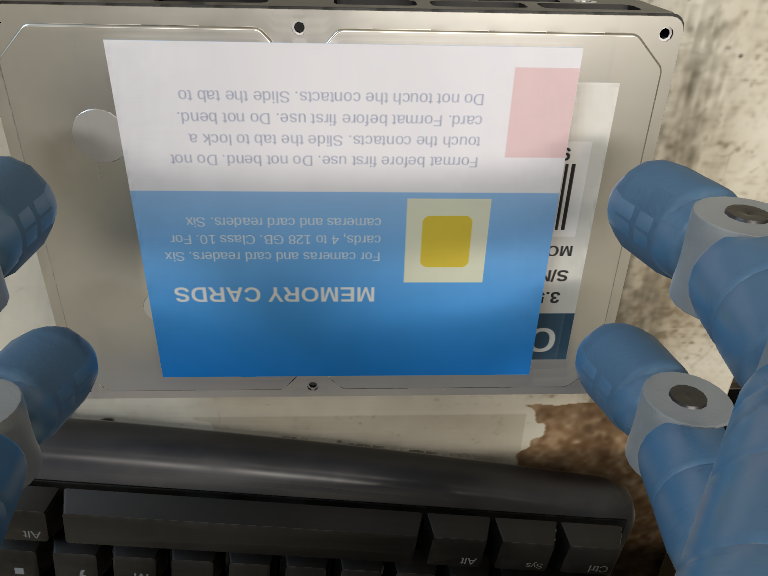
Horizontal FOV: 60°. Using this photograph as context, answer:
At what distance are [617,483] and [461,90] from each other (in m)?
0.163

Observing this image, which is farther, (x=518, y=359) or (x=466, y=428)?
(x=466, y=428)

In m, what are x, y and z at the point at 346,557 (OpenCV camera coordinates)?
(-0.012, 0.089, 0.220)

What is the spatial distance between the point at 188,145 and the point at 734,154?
0.469 feet

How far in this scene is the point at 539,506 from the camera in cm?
22.7

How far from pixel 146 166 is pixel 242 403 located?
96mm

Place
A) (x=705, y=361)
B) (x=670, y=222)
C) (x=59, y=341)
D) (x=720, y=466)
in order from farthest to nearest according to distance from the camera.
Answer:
(x=705, y=361) > (x=59, y=341) > (x=670, y=222) > (x=720, y=466)

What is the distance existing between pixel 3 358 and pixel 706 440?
0.129 meters

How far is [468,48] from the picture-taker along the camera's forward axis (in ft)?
0.452

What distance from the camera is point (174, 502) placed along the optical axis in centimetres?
21.2

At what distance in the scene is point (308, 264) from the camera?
0.161 m

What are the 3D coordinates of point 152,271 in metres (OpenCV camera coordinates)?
(-0.056, -0.004, 0.161)

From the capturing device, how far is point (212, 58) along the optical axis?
137mm

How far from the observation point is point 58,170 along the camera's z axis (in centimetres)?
14.9

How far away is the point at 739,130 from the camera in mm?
179

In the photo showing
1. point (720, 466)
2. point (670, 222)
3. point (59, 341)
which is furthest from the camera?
point (59, 341)

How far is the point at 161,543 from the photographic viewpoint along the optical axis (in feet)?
0.698

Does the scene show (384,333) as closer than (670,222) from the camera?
No

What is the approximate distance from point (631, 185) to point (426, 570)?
0.521 feet

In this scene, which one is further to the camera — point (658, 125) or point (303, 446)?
point (303, 446)

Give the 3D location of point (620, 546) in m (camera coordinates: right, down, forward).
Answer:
(0.080, 0.087, 0.226)

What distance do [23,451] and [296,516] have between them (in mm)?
111

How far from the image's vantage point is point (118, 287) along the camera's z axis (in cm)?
16.5
